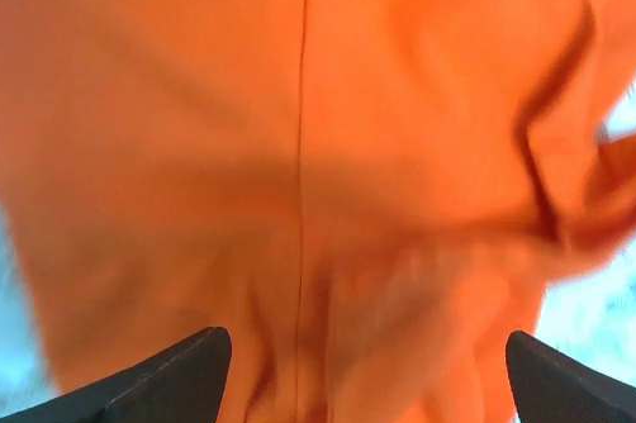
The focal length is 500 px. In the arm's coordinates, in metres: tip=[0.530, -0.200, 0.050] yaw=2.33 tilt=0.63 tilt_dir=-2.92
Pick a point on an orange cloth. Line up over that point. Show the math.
Orange cloth: at (346, 169)
Spot straight below the gripper: (333, 301)
Error right in the picture ≈ 0.005 m
Error up in the picture ≈ 0.046 m
Picture right, in the arm's axes = (cos(yaw), sin(yaw)) = (cos(2.33), sin(2.33)) = (-0.688, 0.725)
Picture up, in the arm's axes = (-sin(yaw), cos(yaw)) = (-0.725, -0.688)
Move = error right × picture right + error up × picture up = 0.005 × (-0.688, 0.725) + 0.046 × (-0.725, -0.688) = (-0.037, -0.028) m
New position = tip + move = (0.530, -0.200) + (-0.037, -0.028) = (0.493, -0.228) m
Distance to move = √((-0.037)² + (-0.028)²) = 0.046 m
Lined up already (within 0.02 m)? 0.046 ≥ 0.02, so no
